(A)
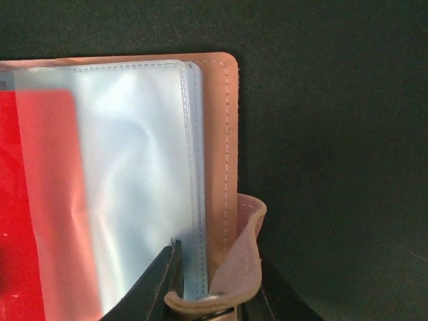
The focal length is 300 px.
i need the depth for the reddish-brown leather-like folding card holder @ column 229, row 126 3.6 inches.
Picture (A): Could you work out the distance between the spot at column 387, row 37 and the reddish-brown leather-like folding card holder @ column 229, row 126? 2.1 inches.
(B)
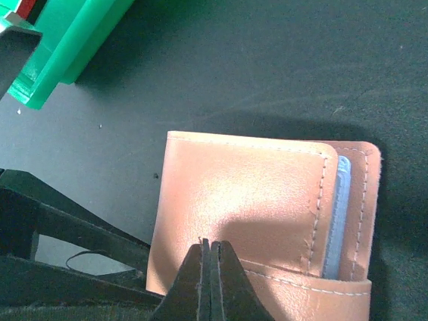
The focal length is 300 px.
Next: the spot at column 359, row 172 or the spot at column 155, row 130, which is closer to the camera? The spot at column 359, row 172.
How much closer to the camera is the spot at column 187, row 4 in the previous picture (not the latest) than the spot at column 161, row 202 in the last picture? 1.0 inches.
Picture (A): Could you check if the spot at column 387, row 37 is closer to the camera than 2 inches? No.
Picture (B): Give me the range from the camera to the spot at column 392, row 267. 3.2 inches.
